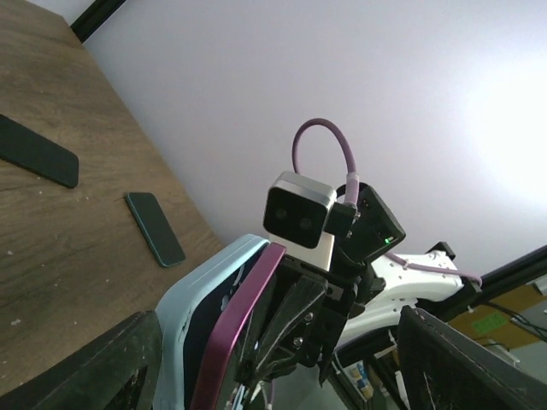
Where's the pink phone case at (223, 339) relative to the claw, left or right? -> left
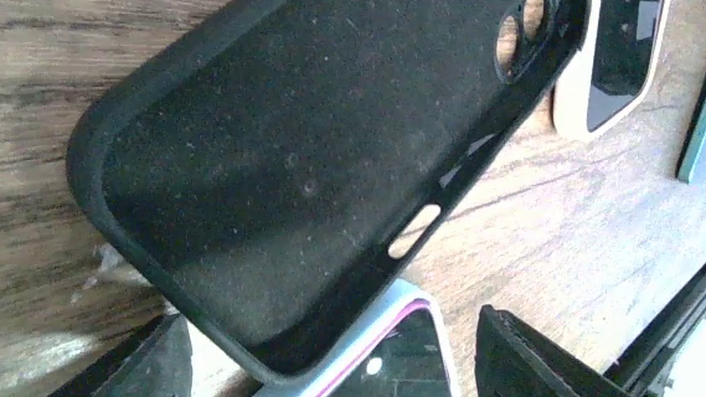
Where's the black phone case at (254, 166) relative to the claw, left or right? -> left
